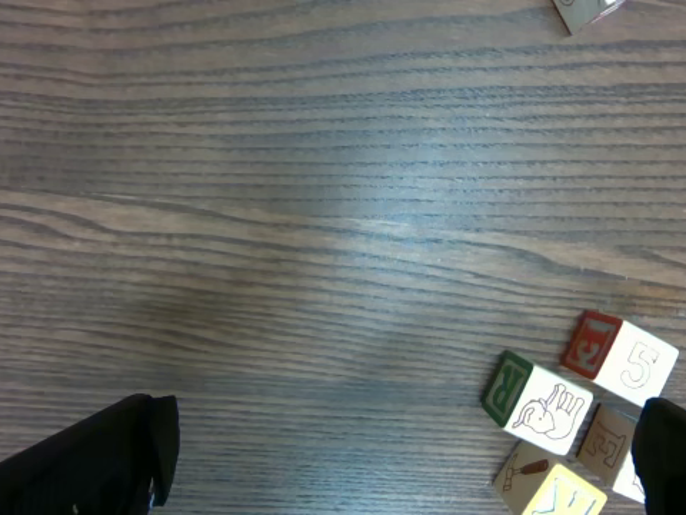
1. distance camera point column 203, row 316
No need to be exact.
Maybe 8 in.
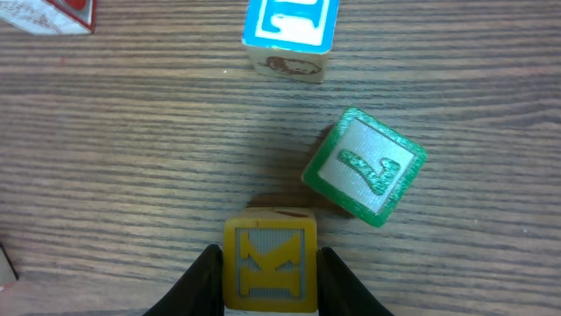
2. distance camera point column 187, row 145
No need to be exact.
Maybe 5 in.
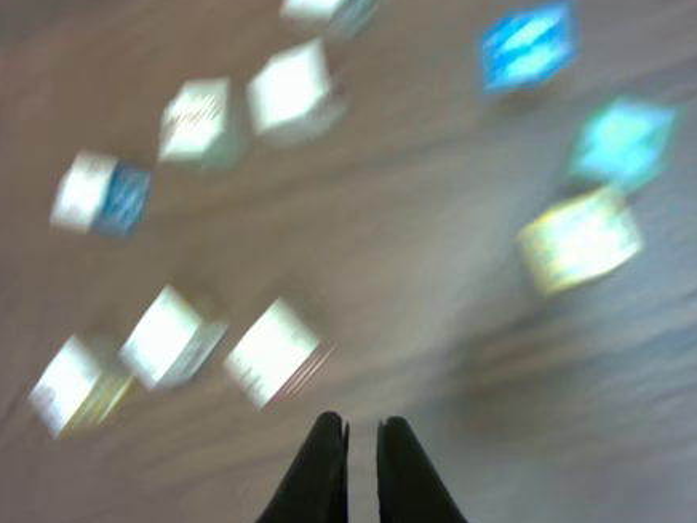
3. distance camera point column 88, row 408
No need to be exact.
Maybe 12 in.
